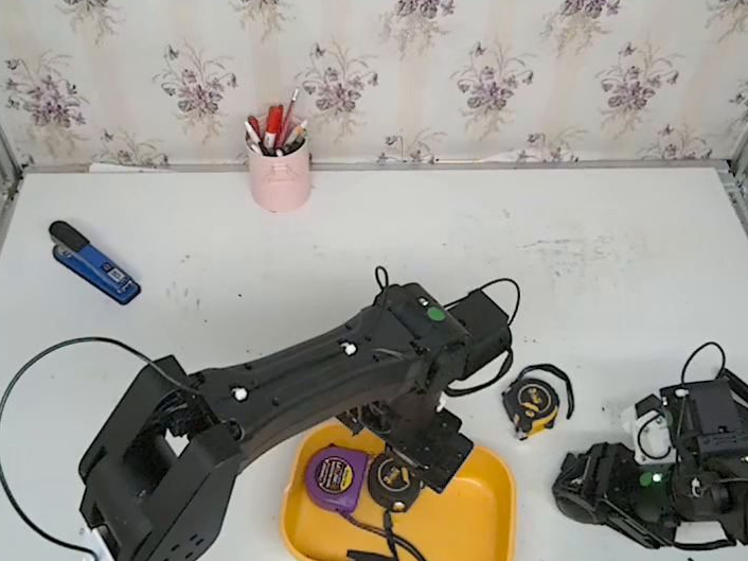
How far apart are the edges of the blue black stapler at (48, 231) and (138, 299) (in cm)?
16.4
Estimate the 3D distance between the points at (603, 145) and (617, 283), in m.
0.269
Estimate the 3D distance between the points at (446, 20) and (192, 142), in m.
0.438
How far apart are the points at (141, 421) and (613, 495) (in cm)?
49.9
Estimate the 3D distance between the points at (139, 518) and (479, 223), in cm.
76.6
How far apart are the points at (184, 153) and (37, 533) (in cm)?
82.1
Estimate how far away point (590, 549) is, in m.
0.855
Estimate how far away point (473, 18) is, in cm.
108.5
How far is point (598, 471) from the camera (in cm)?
80.1
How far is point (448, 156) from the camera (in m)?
1.259
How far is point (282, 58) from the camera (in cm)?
112.5
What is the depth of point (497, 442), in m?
0.936
